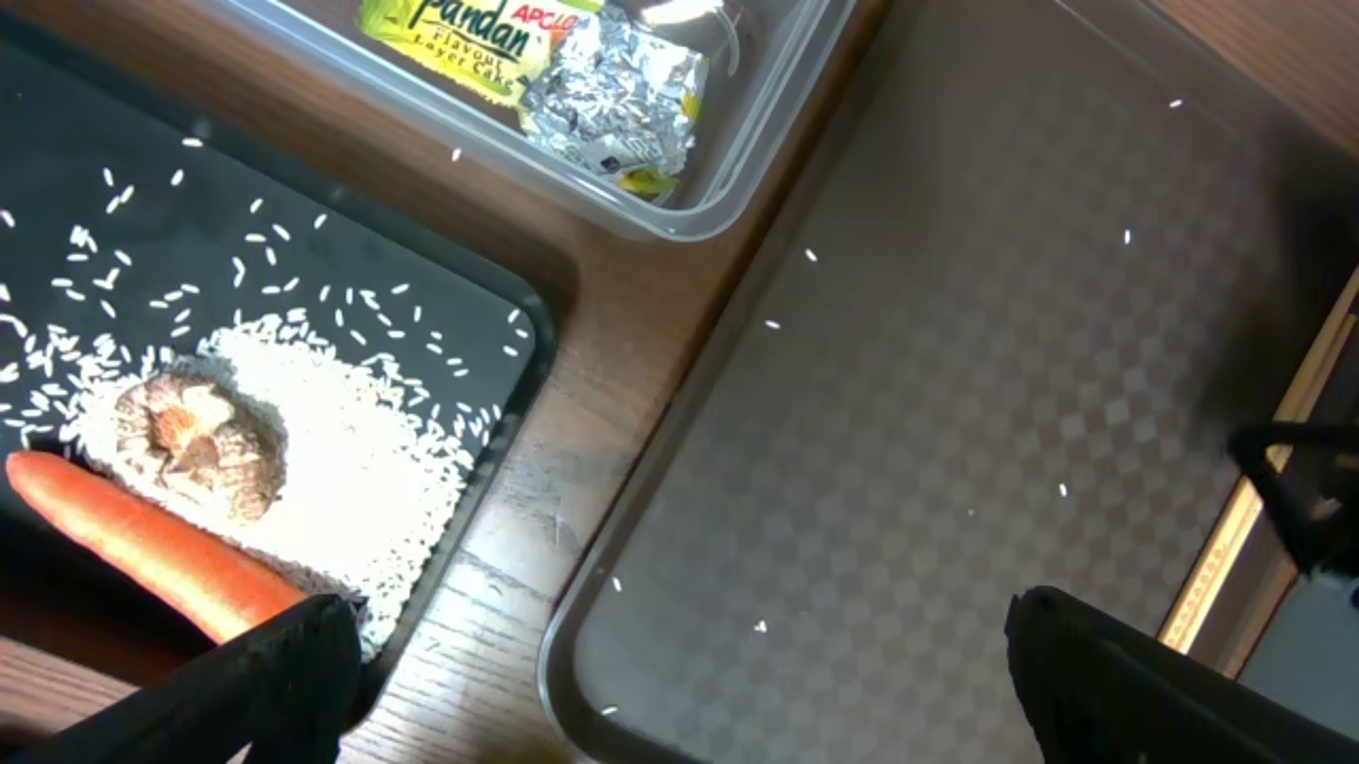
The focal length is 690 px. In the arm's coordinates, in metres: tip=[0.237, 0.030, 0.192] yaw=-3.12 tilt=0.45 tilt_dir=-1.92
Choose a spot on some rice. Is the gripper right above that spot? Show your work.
Rice: pixel (364, 433)
Where the gripper would land: (600, 443)
Error right in the image: about -0.096 m
Error up in the image: about 0.006 m
Image right, in the arm's axes = (cos(yaw), sin(yaw)) = (cos(-3.12), sin(-3.12)) = (-1.000, -0.022)
Image up, in the arm's axes = (-sin(yaw), cos(yaw)) = (0.022, -1.000)
Move = error right * image right + error up * image up = -0.096 * (-1.000, -0.022) + 0.006 * (0.022, -1.000) = (0.096, -0.004) m
New position = tip + move = (0.237, 0.030) + (0.096, -0.004) = (0.333, 0.026) m
Distance to move = sqrt(0.096^2 + (-0.004)^2) = 0.096 m
Lined up (within 0.02 m)? 0.096 >= 0.02, so no
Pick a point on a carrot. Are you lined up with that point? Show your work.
Carrot: pixel (149, 550)
Where the gripper would land: (600, 443)
Error right in the image: about -0.167 m
Error up in the image: about -0.034 m
Image right, in the arm's axes = (cos(yaw), sin(yaw)) = (cos(-3.12), sin(-3.12)) = (-1.000, -0.022)
Image up, in the arm's axes = (-sin(yaw), cos(yaw)) = (0.022, -1.000)
Move = error right * image right + error up * image up = -0.167 * (-1.000, -0.022) + (-0.034) * (0.022, -1.000) = (0.166, 0.038) m
New position = tip + move = (0.237, 0.030) + (0.166, 0.038) = (0.403, 0.068) m
Distance to move = sqrt(0.166^2 + 0.038^2) = 0.170 m
Lined up (within 0.02 m)? 0.170 >= 0.02, so no
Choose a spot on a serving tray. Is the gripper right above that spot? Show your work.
Serving tray: pixel (956, 427)
Where the gripper would land: (600, 443)
Error right in the image: about 0.161 m
Error up in the image: about 0.006 m
Image right, in the arm's axes = (cos(yaw), sin(yaw)) = (cos(-3.12), sin(-3.12)) = (-1.000, -0.022)
Image up, in the arm's axes = (-sin(yaw), cos(yaw)) = (0.022, -1.000)
Move = error right * image right + error up * image up = 0.161 * (-1.000, -0.022) + 0.006 * (0.022, -1.000) = (-0.161, -0.010) m
New position = tip + move = (0.237, 0.030) + (-0.161, -0.010) = (0.076, 0.020) m
Distance to move = sqrt((-0.161)^2 + (-0.010)^2) = 0.161 m
Lined up (within 0.02 m)? 0.161 >= 0.02, so no
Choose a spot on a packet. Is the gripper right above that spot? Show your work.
Packet: pixel (478, 32)
Where the gripper would land: (600, 443)
Error right in the image: about -0.049 m
Error up in the image: about 0.162 m
Image right, in the arm's axes = (cos(yaw), sin(yaw)) = (cos(-3.12), sin(-3.12)) = (-1.000, -0.022)
Image up, in the arm's axes = (-sin(yaw), cos(yaw)) = (0.022, -1.000)
Move = error right * image right + error up * image up = -0.049 * (-1.000, -0.022) + 0.162 * (0.022, -1.000) = (0.053, -0.161) m
New position = tip + move = (0.237, 0.030) + (0.053, -0.161) = (0.290, -0.131) m
Distance to move = sqrt(0.053^2 + (-0.161)^2) = 0.169 m
Lined up (within 0.02 m)? 0.169 >= 0.02, so no
